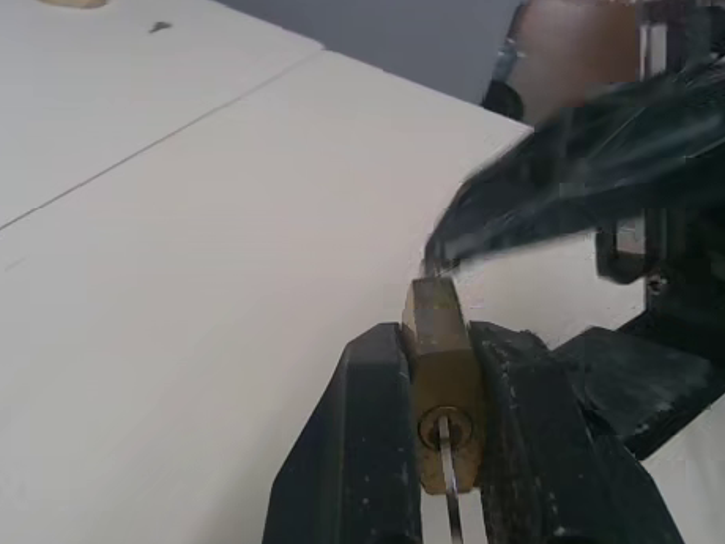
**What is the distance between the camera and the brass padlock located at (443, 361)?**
The distance between the lens and the brass padlock located at (443, 361) is 87 mm.

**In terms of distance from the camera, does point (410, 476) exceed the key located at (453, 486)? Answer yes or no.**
No.

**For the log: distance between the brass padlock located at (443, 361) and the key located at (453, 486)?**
The estimated distance from the key located at (453, 486) to the brass padlock located at (443, 361) is 17 mm.

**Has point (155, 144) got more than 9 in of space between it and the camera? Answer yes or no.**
Yes.

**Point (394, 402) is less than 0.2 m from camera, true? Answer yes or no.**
Yes.

